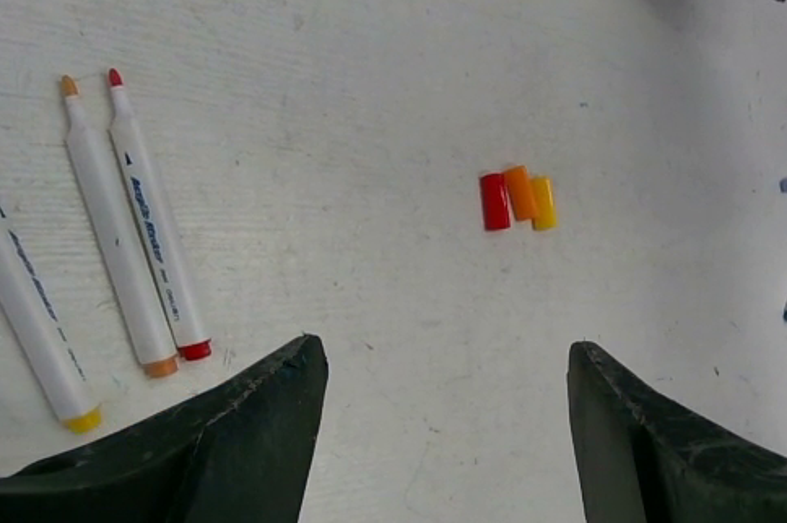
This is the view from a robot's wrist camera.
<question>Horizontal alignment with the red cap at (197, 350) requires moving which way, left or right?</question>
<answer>Left</answer>
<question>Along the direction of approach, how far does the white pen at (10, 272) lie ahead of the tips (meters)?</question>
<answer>0.055 meters</answer>
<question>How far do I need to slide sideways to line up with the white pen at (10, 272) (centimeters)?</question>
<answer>14.9 centimeters to the left</answer>
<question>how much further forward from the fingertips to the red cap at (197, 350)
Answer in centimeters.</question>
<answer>5.2 centimeters</answer>
